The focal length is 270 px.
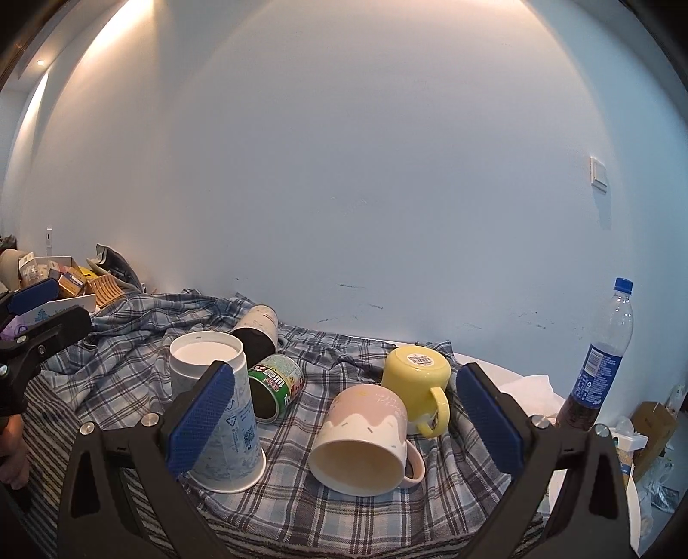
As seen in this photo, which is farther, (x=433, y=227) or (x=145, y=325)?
(x=433, y=227)

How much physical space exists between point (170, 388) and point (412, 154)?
610 millimetres

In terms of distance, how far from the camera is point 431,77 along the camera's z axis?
443mm

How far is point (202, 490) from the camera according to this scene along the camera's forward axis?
154 millimetres

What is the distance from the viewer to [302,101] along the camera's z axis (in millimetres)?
483

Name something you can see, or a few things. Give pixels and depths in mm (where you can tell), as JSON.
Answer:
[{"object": "green can", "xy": [275, 385], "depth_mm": 276}, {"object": "cola bottle", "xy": [602, 366]}, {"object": "wall", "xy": [344, 194], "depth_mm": 527}, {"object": "yellow mug", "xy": [415, 389], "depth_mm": 273}]

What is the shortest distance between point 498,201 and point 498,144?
0.142 meters

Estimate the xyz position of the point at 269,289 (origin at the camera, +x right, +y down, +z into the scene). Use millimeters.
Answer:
(-165, 5, 585)

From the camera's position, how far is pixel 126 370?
289 millimetres

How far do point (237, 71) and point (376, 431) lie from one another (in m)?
0.781

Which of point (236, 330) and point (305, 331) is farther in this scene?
point (305, 331)

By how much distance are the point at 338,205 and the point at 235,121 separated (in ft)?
1.104

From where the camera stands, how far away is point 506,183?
0.486 meters

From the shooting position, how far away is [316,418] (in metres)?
0.303

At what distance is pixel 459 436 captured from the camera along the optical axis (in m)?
0.254

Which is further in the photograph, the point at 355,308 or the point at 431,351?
the point at 355,308

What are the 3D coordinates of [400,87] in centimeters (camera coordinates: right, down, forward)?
(13.0, -45.0, 45.8)

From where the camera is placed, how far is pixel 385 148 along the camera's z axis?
49.7 centimetres
